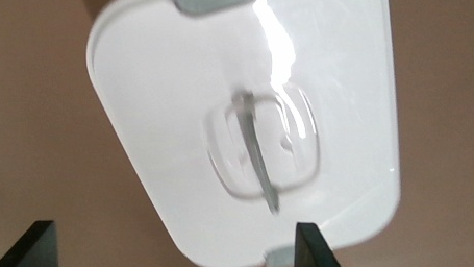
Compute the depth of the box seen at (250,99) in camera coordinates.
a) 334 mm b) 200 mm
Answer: a)
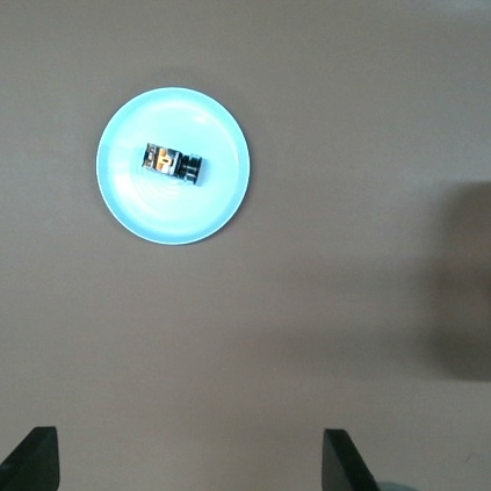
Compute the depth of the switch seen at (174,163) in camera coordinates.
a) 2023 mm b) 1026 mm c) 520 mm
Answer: c)
